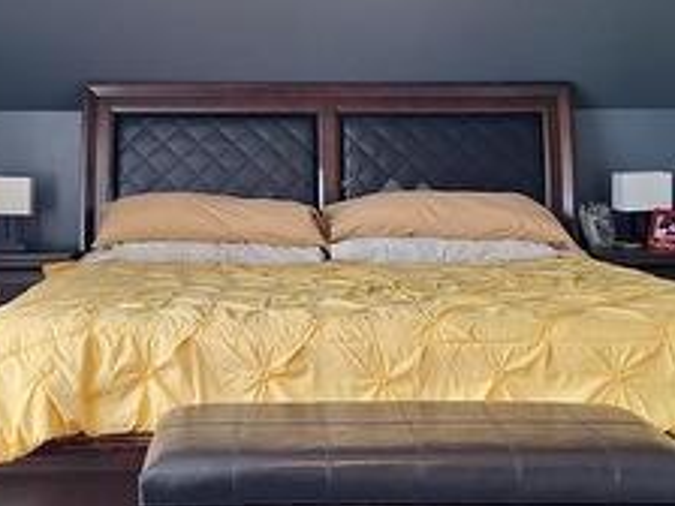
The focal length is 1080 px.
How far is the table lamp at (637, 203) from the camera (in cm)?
468.8
